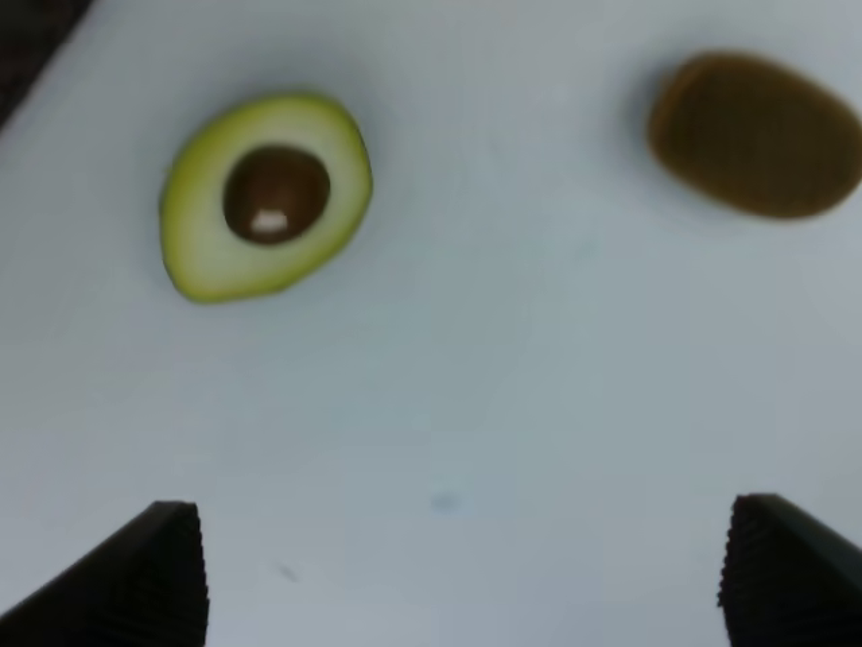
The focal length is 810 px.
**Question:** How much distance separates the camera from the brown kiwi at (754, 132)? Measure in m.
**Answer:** Its depth is about 0.298 meters.

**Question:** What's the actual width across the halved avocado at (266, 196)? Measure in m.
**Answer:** 0.074 meters wide.

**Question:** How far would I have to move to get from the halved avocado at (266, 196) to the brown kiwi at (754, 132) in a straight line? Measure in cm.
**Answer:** It comes to 17.6 centimeters.

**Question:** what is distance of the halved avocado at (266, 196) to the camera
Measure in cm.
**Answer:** The halved avocado at (266, 196) sits about 27.4 centimeters away.

